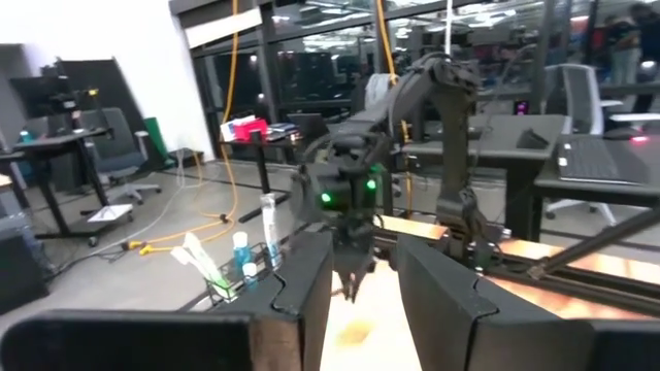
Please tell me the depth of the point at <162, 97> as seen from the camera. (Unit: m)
5.08
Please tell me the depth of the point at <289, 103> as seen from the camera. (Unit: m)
4.34
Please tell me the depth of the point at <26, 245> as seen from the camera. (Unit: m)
2.23
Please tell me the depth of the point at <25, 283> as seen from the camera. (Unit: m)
2.24
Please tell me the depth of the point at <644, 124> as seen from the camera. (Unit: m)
1.96
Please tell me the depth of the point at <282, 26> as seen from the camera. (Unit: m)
4.08
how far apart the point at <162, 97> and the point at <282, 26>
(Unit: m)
2.30
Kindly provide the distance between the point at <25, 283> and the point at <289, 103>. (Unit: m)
3.13
